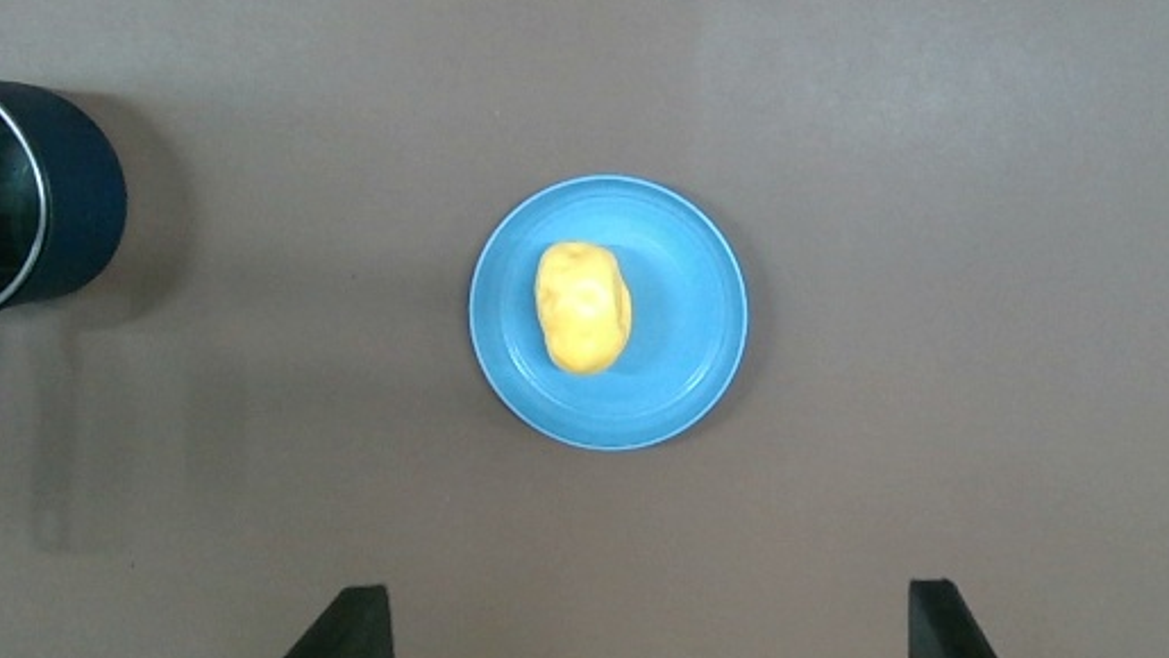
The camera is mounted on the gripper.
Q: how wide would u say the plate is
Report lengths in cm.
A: 19.9 cm
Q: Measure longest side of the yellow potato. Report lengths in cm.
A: 8.8 cm
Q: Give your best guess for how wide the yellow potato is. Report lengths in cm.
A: 6.3 cm
